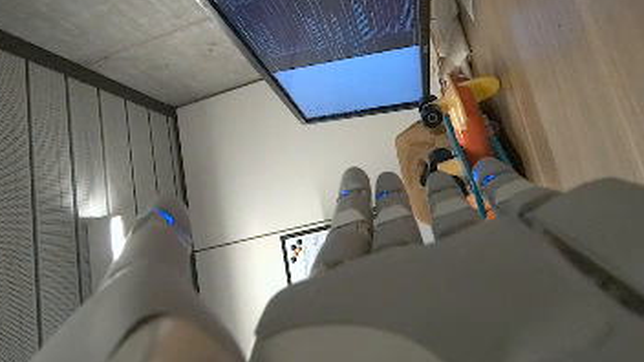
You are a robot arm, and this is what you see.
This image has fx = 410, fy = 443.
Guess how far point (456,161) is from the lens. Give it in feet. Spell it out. Three feet
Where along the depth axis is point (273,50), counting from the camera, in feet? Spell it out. Three feet
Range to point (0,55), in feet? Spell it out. Five feet
